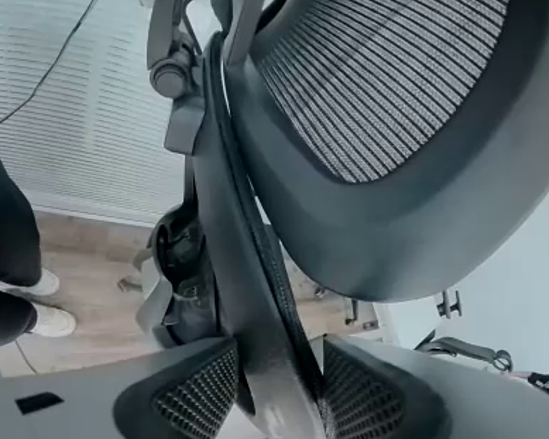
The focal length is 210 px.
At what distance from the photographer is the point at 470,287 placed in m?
1.58

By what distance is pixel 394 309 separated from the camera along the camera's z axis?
2.080ft

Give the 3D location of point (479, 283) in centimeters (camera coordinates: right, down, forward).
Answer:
(200.6, 60.4, 152.1)

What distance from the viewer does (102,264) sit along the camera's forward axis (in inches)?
34.87

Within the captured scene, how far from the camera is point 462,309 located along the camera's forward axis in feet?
5.21

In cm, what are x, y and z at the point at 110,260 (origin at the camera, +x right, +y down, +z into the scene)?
(-82.6, 19.6, 92.0)

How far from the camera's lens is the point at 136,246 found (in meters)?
1.04

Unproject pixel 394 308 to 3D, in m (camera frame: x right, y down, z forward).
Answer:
(0.417, 0.308, 0.640)

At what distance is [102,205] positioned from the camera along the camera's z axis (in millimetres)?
961

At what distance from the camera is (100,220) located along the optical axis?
0.98 metres

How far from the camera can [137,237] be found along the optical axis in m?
1.07

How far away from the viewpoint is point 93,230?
941 mm
